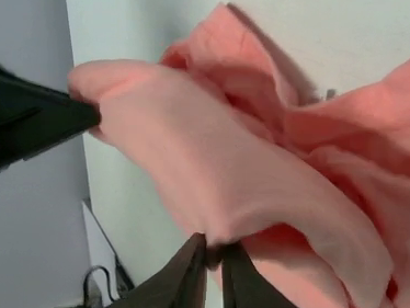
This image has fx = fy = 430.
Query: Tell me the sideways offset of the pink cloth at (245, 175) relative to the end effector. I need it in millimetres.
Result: Right 11 millimetres.
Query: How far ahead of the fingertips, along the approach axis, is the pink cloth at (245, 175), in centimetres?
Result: Approximately 4.1 centimetres.
